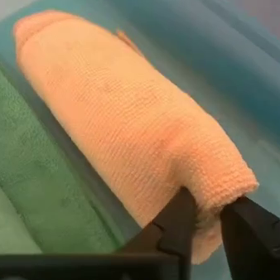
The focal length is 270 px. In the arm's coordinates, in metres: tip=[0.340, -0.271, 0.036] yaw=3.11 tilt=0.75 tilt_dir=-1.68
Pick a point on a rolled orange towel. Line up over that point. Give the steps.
Rolled orange towel: pixel (127, 124)
Going straight down, the gripper lands at: (204, 195)
Gap right in the picture ≈ -0.034 m
Gap up in the picture ≈ 0.032 m
Picture right, in the arm's axes = (cos(yaw), sin(yaw)) = (cos(3.11), sin(3.11)) = (-1.000, 0.032)
Picture up, in the arm's axes = (-sin(yaw), cos(yaw)) = (-0.032, -1.000)
Move = gap right * picture right + gap up * picture up = -0.034 * (-1.000, 0.032) + 0.032 * (-0.032, -1.000) = (0.033, -0.033) m
Goal = tip + move = (0.340, -0.271) + (0.033, -0.033) = (0.373, -0.304) m
Length of the move = sqrt(0.033^2 + (-0.033)^2) = 0.047 m
Already lined up (within 0.02 m)? 0.047 >= 0.02, so no
